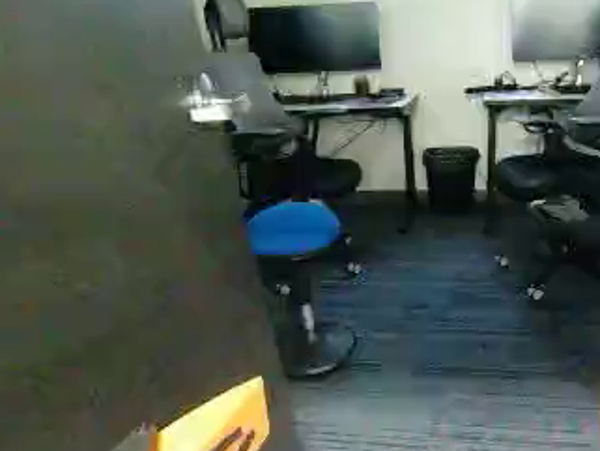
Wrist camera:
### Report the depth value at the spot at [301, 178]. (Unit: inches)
89.1 inches

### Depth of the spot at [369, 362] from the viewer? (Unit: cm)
163.3 centimetres

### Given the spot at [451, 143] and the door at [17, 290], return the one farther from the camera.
the spot at [451, 143]

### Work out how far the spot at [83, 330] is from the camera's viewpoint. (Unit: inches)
19.3 inches

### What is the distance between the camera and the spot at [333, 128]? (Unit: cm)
334.2 centimetres

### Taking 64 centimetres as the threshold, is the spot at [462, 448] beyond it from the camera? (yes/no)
yes

